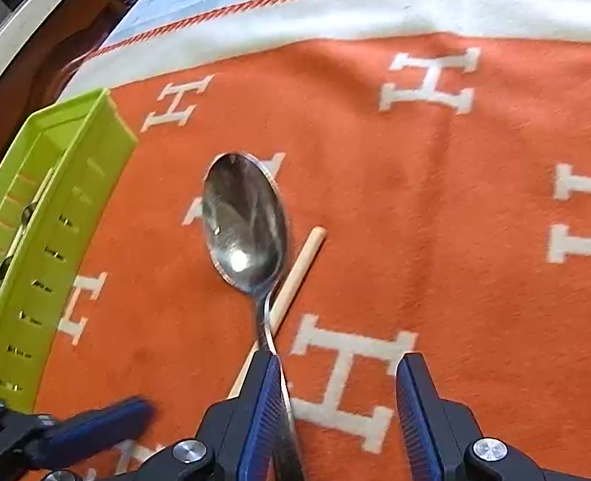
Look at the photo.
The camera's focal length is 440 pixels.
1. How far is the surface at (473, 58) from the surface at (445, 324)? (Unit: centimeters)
13.8
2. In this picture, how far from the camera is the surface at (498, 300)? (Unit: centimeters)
14.3
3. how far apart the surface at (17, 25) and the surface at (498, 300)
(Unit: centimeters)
60.0
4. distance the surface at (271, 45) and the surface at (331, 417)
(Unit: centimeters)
23.3
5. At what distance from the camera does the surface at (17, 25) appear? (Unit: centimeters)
43.5
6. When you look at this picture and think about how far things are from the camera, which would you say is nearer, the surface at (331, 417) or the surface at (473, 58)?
surface at (331, 417)
